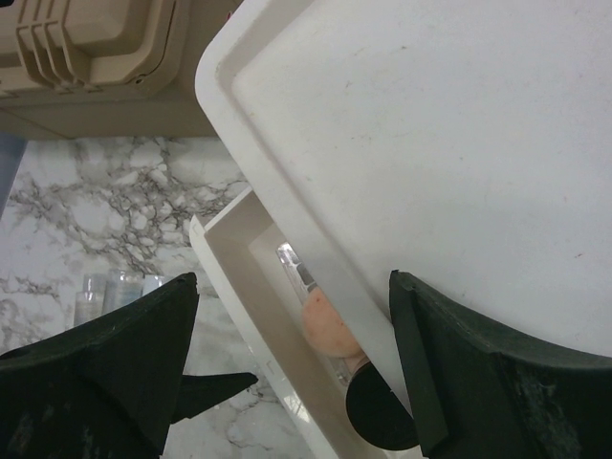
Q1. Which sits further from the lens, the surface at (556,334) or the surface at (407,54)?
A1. the surface at (407,54)

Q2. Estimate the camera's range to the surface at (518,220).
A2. about 13.7 centimetres

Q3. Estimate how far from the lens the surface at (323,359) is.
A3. about 30.6 centimetres

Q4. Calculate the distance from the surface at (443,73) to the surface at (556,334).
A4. about 11.0 centimetres

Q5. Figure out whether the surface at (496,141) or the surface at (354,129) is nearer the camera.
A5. the surface at (496,141)

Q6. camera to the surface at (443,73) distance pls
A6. about 15.8 centimetres

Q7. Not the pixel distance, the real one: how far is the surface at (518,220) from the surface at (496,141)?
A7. about 3.2 centimetres

